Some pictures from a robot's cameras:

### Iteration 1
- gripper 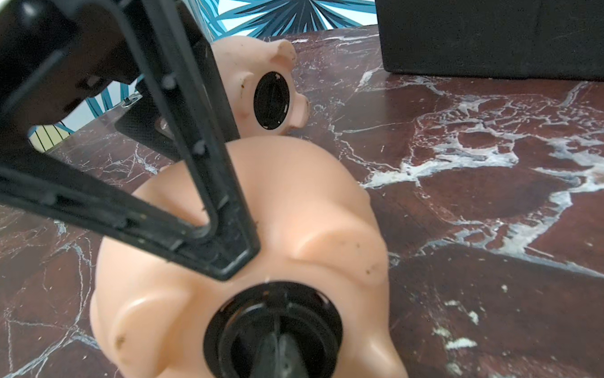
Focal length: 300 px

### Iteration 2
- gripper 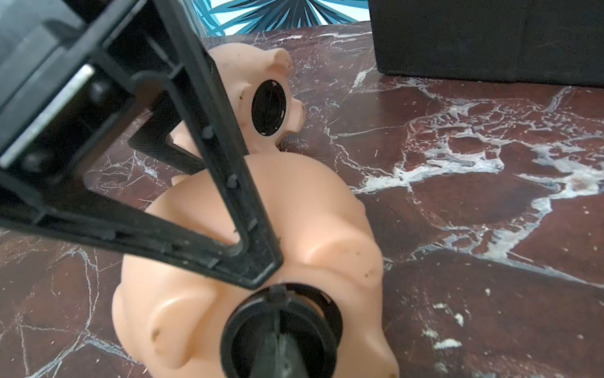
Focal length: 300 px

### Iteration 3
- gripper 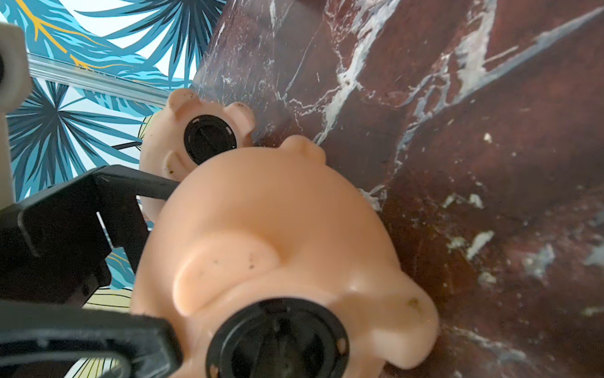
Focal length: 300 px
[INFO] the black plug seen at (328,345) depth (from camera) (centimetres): 9.6
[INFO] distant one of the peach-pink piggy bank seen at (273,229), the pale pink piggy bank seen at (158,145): pale pink piggy bank
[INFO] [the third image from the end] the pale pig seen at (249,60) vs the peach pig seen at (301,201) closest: peach pig
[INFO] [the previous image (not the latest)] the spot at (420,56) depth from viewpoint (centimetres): 30.3
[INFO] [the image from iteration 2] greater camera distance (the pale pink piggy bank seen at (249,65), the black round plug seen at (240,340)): pale pink piggy bank
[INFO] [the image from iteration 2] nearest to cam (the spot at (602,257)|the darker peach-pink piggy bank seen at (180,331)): darker peach-pink piggy bank seen at (180,331)
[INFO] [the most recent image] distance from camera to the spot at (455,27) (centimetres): 13.0
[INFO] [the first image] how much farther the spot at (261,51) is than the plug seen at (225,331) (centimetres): 14.6
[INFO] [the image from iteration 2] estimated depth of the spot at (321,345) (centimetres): 9.8
